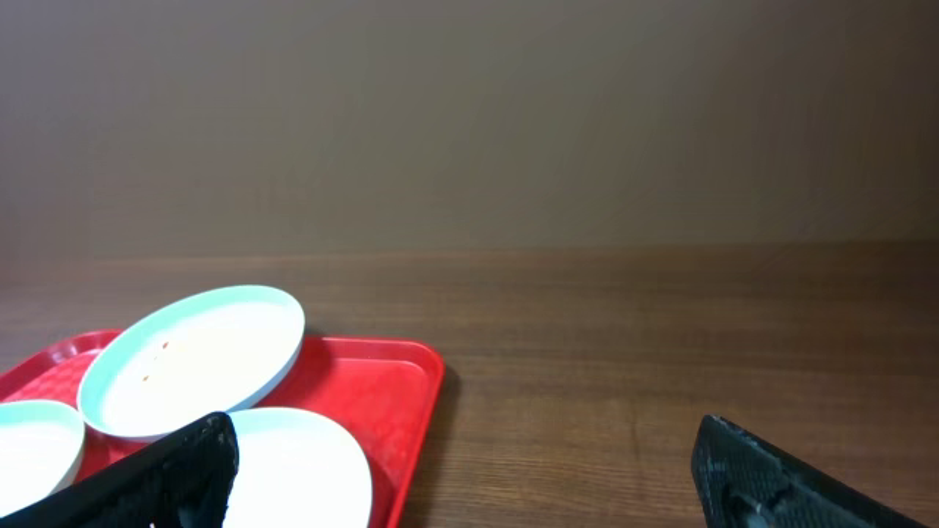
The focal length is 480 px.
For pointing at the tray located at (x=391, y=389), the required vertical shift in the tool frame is down.
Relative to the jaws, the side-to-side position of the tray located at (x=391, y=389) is 6.2 cm to the left.
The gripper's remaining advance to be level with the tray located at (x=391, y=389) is 23.7 cm.
